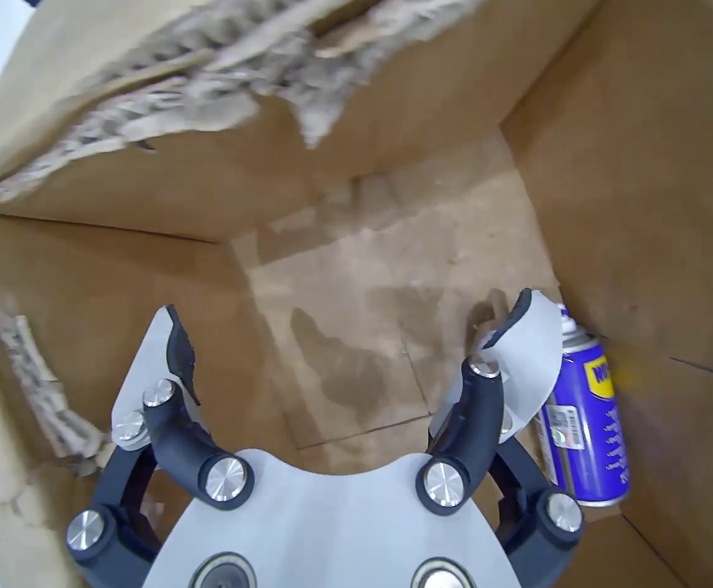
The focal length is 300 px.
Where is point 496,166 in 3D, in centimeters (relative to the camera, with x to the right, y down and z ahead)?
(9.5, -8.7, 20.2)

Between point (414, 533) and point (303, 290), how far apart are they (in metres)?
0.172

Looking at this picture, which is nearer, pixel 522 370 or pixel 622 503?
pixel 522 370

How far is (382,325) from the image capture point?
216 millimetres

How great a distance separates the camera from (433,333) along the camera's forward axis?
8.36 inches

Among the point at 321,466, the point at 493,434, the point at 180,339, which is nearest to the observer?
the point at 493,434

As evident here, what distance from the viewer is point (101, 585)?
0.203 ft

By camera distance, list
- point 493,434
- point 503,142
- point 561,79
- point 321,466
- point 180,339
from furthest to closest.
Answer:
1. point 321,466
2. point 503,142
3. point 561,79
4. point 180,339
5. point 493,434

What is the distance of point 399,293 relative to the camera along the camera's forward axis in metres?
0.212

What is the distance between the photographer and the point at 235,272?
0.218 meters

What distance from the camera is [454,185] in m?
0.207

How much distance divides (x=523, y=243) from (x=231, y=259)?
21.0cm

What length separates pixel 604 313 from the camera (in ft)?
0.525

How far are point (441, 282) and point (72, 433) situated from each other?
0.655 feet

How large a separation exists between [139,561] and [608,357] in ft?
0.716

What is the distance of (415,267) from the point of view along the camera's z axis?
0.211 meters

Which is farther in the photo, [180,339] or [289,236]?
[289,236]

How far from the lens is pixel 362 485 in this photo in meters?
0.068

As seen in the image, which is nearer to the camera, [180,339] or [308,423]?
[180,339]

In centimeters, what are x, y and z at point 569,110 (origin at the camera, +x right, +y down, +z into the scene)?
(9.5, -8.1, 12.6)

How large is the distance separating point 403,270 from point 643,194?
5.19 inches

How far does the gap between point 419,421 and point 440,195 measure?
0.163m

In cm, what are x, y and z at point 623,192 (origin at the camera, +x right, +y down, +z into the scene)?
(10.9, -4.1, 11.7)
